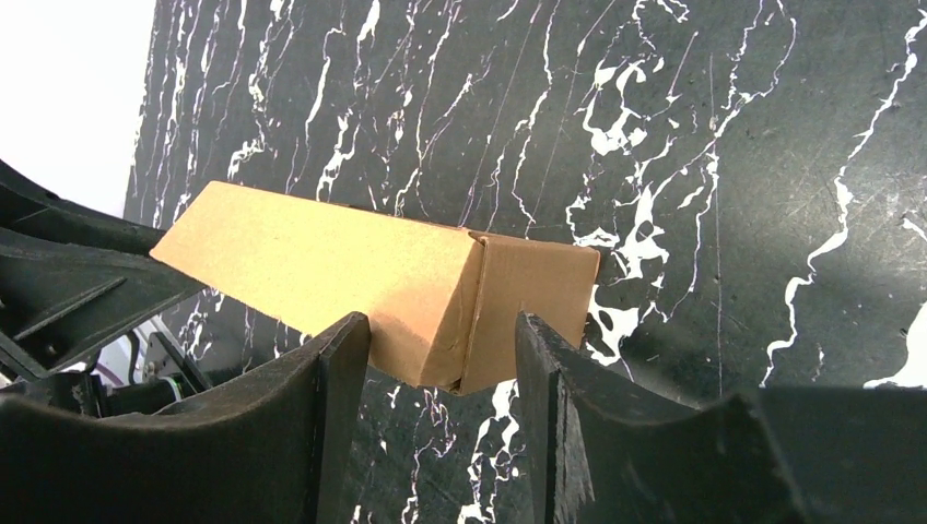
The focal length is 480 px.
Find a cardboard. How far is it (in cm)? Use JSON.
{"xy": [317, 261], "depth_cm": 17.7}
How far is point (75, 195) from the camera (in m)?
0.576
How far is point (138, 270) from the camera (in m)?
0.229
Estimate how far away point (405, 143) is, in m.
0.292
